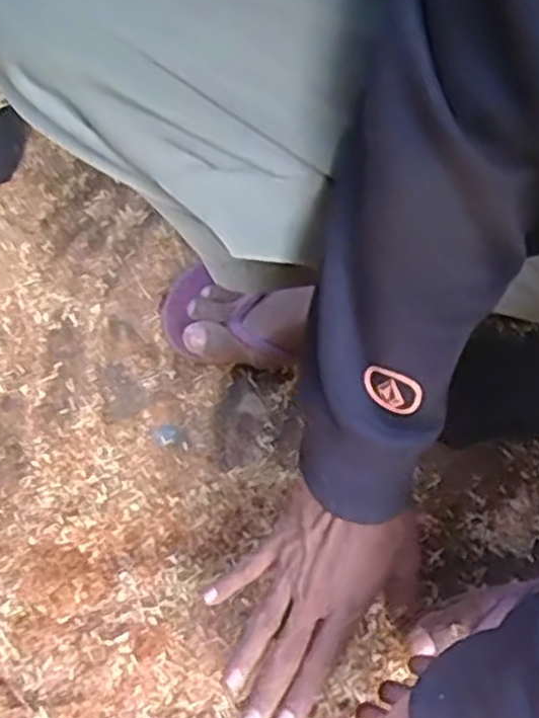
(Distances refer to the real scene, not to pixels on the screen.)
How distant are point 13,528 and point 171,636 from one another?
168 mm

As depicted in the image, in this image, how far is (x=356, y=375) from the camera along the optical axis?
0.427 metres

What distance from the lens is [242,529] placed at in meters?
0.668

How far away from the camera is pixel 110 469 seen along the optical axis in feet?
2.273

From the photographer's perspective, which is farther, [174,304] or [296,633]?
[174,304]

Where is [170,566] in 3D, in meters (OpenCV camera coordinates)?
(-0.081, 0.169, 0.657)

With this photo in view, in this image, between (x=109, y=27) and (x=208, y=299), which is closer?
(x=109, y=27)

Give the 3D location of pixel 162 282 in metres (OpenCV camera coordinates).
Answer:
(-0.101, -0.073, 0.748)

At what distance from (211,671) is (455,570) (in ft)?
0.713

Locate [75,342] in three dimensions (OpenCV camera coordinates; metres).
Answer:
(-0.180, -0.015, 0.734)

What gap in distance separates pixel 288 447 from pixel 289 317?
4.47 inches

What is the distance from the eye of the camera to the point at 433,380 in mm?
416

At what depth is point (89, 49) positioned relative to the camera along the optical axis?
32.6cm

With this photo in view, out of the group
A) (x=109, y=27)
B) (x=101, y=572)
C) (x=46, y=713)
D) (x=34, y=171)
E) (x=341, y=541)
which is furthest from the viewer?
(x=34, y=171)

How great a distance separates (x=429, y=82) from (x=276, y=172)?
10.7cm

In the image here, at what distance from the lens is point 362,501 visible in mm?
496

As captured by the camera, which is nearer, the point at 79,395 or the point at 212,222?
the point at 212,222

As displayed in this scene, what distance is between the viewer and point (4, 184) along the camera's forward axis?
2.569 ft

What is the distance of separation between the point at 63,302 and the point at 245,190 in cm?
39.8

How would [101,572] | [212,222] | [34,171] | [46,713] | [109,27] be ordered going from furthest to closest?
[34,171]
[101,572]
[46,713]
[212,222]
[109,27]

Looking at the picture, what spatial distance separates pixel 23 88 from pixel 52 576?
0.424 metres

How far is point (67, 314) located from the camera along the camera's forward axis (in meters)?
0.740

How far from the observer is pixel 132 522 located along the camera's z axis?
67.2 cm
